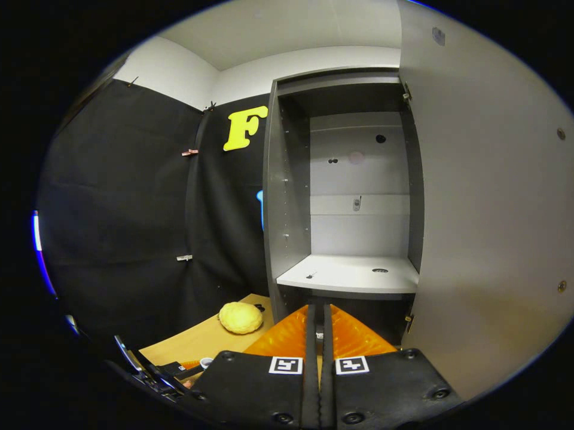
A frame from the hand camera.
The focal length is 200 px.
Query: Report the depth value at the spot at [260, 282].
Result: 879 millimeters
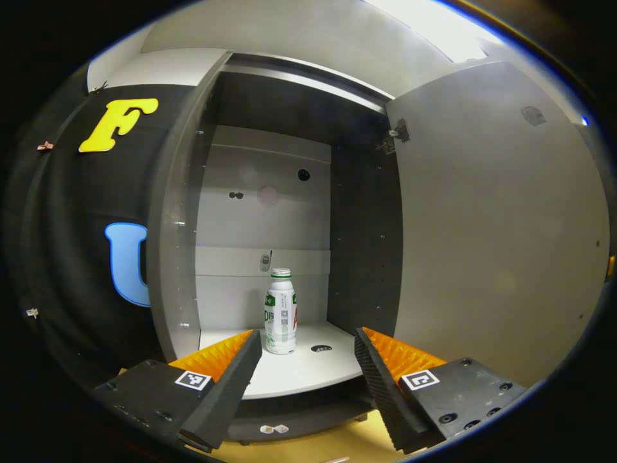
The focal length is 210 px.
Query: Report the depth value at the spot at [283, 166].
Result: 534 millimeters
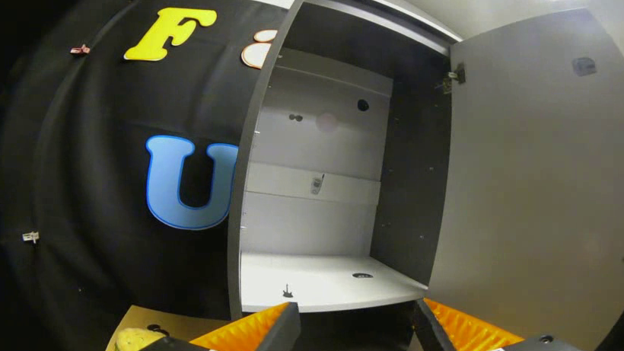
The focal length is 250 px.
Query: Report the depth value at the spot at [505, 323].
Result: 206 millimeters
